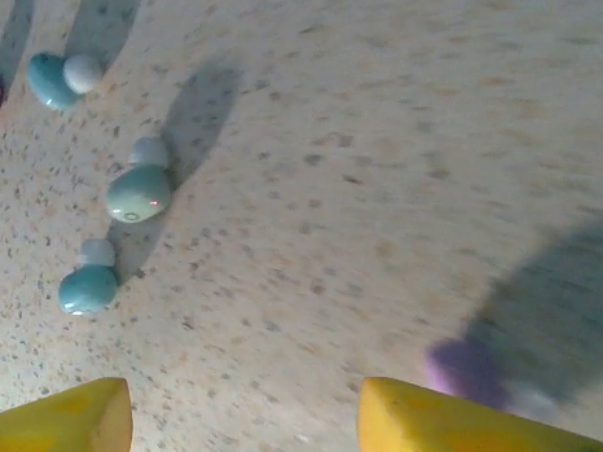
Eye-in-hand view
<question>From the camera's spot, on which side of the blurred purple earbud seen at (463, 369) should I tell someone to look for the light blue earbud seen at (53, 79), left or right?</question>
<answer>left</answer>
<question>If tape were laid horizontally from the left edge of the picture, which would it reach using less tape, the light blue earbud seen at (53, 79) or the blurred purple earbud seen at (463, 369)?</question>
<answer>the light blue earbud</answer>
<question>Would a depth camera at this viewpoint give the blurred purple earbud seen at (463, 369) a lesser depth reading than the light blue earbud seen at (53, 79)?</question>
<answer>yes</answer>
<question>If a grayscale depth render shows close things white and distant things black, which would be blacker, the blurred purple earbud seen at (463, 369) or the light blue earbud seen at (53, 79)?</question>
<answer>the light blue earbud</answer>
